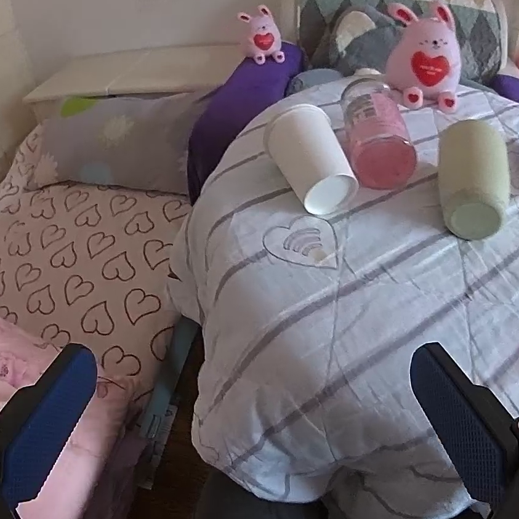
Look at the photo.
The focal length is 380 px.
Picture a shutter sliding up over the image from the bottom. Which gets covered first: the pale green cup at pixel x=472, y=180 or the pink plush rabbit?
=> The pale green cup.
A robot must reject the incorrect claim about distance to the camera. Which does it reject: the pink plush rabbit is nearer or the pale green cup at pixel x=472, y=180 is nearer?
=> The pink plush rabbit is nearer.
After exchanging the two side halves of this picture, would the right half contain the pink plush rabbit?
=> No.
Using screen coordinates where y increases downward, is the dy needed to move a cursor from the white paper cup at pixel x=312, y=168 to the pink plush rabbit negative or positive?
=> Negative.
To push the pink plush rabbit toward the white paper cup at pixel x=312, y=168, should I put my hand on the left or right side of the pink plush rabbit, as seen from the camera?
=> Right.
